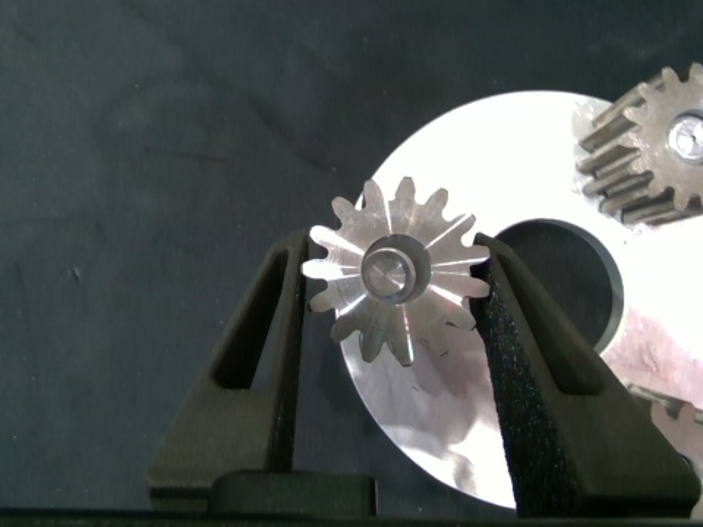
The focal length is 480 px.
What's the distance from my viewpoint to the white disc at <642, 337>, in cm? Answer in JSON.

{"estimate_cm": 16.0}

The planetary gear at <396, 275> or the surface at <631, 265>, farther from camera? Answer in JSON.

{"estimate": "surface at <631, 265>"}

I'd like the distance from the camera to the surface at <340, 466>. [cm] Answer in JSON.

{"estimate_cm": 16.2}

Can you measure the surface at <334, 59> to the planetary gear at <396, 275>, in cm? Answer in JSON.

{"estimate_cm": 10.5}

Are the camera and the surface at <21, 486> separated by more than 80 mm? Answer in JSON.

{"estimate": true}

